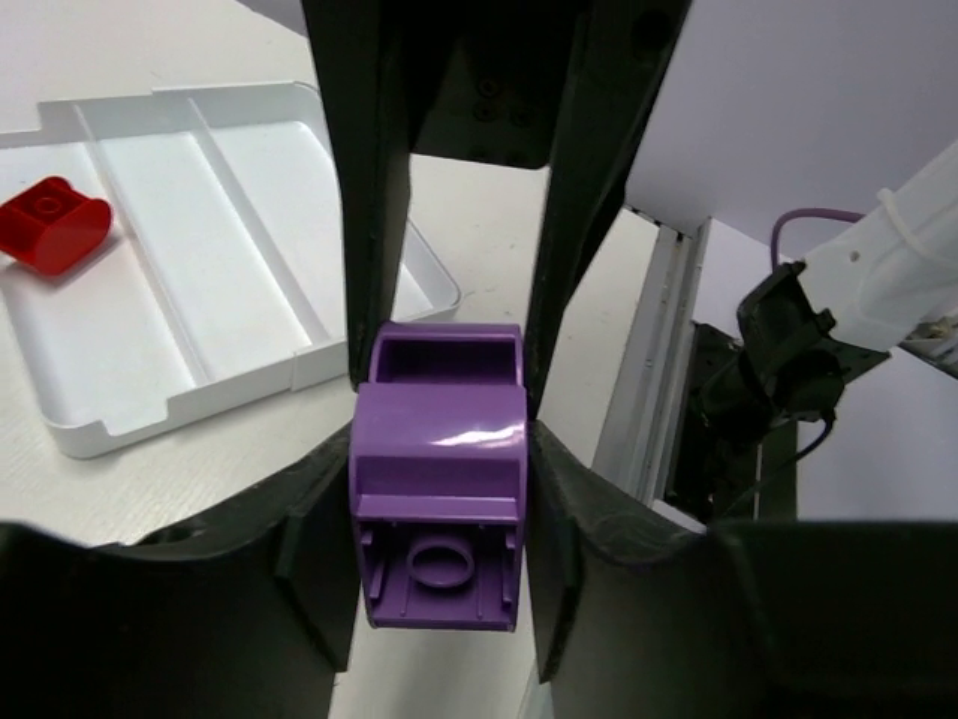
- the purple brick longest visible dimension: 67 mm
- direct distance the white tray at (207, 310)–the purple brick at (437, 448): 335 mm
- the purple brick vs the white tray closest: the purple brick
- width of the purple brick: 35 mm
